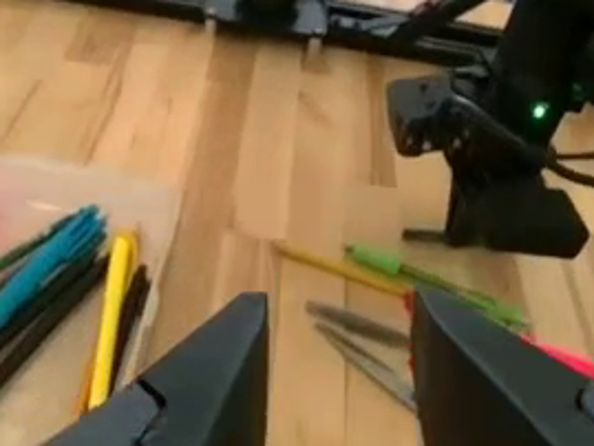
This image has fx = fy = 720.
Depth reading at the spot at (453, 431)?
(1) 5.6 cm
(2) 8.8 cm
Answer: (2) 8.8 cm
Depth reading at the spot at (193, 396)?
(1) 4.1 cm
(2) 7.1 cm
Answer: (2) 7.1 cm
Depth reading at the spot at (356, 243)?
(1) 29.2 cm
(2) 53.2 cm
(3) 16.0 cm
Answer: (2) 53.2 cm
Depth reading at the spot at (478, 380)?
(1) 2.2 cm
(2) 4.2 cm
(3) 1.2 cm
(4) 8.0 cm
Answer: (4) 8.0 cm
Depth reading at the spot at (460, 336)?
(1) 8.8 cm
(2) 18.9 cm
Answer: (1) 8.8 cm
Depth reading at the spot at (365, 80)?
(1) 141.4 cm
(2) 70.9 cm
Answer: (2) 70.9 cm
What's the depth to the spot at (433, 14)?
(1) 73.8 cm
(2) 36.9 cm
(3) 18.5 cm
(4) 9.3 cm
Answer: (1) 73.8 cm
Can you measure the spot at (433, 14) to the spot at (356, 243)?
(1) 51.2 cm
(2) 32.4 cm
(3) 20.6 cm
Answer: (2) 32.4 cm
